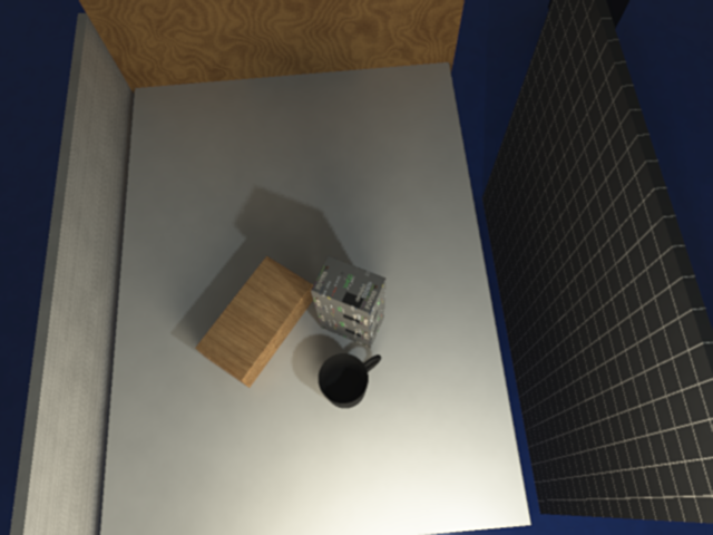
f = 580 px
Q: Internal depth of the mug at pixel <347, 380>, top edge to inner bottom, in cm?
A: 9cm.
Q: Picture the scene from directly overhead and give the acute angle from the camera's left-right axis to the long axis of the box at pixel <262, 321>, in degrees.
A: 56°.
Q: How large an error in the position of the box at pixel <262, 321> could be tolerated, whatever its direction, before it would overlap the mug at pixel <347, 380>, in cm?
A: 11cm.
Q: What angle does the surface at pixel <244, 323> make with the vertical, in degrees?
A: 90°.
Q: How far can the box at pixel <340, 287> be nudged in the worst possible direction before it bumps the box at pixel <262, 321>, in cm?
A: 4cm.
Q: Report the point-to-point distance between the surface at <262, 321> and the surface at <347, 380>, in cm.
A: 20cm.
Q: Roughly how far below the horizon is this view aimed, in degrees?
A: 68°.
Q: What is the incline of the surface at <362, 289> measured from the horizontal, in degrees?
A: 0°.
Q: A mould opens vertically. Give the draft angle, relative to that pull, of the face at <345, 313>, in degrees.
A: 0°.
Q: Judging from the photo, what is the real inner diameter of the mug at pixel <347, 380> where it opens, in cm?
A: 9cm.
